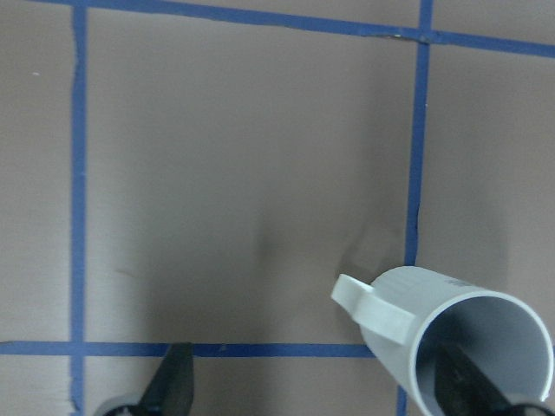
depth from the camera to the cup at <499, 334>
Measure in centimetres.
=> 24.9 centimetres
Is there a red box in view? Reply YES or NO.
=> NO
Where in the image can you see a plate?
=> Plate not found
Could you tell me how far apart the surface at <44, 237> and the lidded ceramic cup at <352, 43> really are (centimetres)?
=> Not found
